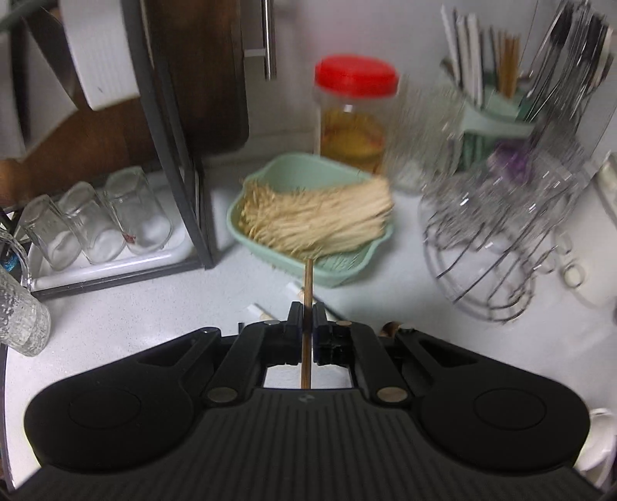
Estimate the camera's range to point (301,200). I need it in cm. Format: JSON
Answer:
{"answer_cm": 26.7}
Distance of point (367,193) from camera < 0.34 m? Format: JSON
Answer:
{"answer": true}
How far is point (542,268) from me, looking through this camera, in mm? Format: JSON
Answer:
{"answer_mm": 311}
